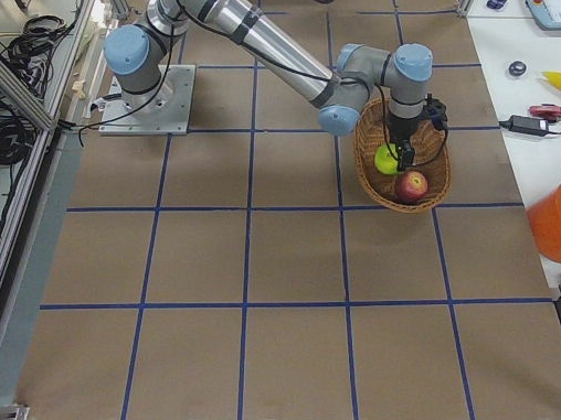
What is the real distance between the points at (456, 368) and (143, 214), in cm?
82.2
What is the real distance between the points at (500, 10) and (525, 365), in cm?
120.9
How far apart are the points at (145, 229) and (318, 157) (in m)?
0.50
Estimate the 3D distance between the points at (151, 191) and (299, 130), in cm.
44.2
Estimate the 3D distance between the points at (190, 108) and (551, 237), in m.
1.02
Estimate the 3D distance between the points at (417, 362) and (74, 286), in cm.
80.8
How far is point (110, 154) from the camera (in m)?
1.15
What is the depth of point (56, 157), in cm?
206.5
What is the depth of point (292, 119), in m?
1.21
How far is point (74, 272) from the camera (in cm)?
98.5
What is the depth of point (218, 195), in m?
1.08
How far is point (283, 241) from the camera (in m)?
1.02
